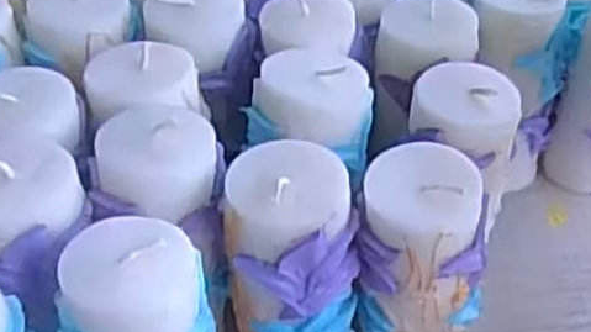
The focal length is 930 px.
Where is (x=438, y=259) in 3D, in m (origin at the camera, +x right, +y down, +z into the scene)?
(0.056, 0.036, 0.356)

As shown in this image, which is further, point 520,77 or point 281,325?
point 520,77

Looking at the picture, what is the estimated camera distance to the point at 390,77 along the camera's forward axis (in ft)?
1.461

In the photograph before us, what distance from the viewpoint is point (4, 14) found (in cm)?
44.9

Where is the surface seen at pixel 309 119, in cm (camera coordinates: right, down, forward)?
(0.6, -1.9, 38.9)

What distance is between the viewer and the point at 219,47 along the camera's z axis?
17.42 inches

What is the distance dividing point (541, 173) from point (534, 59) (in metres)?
0.085

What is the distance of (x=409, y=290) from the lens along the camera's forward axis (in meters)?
0.369

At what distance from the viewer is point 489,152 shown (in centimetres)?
39.2

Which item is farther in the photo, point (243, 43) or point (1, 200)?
point (243, 43)

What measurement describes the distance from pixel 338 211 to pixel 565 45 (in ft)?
0.623

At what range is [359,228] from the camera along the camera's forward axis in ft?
1.194

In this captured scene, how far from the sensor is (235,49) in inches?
17.57

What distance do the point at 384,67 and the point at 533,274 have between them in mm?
128

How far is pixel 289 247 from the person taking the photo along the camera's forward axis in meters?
0.345

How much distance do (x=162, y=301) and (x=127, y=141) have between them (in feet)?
0.238

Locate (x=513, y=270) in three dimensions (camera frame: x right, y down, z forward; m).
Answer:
(0.110, 0.053, 0.459)

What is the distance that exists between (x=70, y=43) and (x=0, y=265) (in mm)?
128

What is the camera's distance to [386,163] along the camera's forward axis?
364 millimetres

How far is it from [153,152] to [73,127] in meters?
0.052
